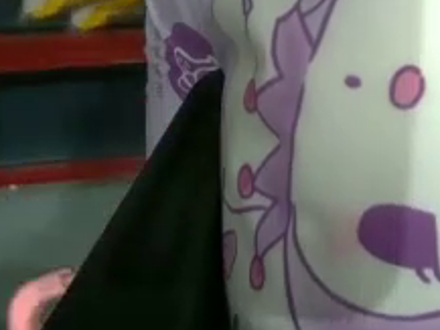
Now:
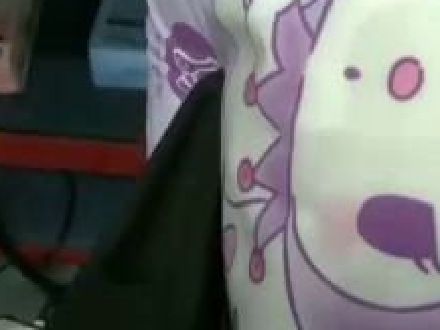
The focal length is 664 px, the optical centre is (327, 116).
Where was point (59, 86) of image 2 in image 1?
out of view
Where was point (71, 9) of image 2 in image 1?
out of view
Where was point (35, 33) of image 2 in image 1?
out of view
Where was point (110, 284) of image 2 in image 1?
on the gripper
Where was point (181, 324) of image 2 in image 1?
on the gripper
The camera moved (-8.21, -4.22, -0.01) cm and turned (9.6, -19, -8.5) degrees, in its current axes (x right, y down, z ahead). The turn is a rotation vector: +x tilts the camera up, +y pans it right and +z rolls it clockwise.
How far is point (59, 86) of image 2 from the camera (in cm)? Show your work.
Same point in image 1: out of view, so can't triangulate
Estimated depth ≈ 72.8 cm
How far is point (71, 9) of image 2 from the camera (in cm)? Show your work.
Same point in image 1: out of view, so can't triangulate
Estimated depth ≈ 75.3 cm
